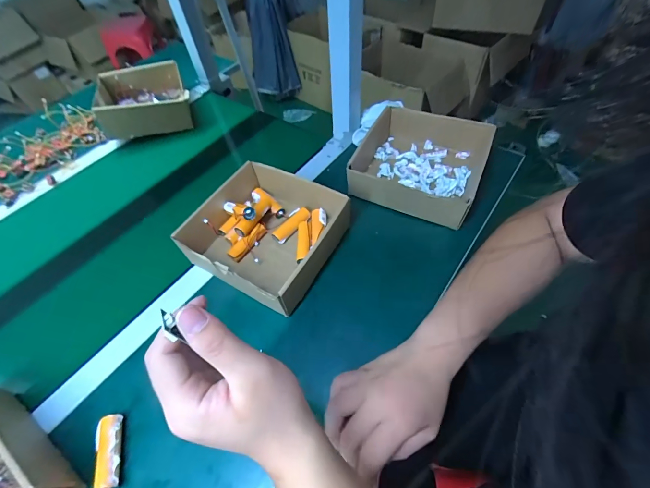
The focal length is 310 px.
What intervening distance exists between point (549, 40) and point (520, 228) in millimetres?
2154

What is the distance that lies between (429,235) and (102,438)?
504mm

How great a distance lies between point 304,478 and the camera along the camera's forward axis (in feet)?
0.688

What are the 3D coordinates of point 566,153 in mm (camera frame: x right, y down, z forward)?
(1259, -471, 1607)

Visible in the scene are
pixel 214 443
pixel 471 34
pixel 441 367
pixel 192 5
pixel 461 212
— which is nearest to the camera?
pixel 214 443

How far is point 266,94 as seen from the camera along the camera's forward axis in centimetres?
216.2

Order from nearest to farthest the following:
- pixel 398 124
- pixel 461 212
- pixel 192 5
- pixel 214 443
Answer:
pixel 214 443 → pixel 461 212 → pixel 398 124 → pixel 192 5

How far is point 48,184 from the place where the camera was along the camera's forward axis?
65.2 centimetres

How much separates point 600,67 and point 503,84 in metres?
0.493

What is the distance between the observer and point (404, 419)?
29.7cm

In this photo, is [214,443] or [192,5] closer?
[214,443]

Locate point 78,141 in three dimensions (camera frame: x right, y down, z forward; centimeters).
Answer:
(-56.8, -23.4, 70.9)

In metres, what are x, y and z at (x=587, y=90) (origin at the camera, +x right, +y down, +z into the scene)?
(1.221, -0.715, 1.433)

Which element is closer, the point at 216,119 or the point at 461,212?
the point at 461,212

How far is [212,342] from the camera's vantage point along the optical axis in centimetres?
19.4

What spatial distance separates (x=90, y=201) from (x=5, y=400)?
46.4 centimetres

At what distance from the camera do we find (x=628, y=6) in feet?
3.852

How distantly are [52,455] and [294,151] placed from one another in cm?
77.2

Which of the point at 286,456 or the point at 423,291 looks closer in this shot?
the point at 286,456

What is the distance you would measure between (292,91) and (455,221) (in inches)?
77.54

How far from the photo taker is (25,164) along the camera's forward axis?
68.4 centimetres

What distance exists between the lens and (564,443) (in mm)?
338

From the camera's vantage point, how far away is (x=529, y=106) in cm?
203.0
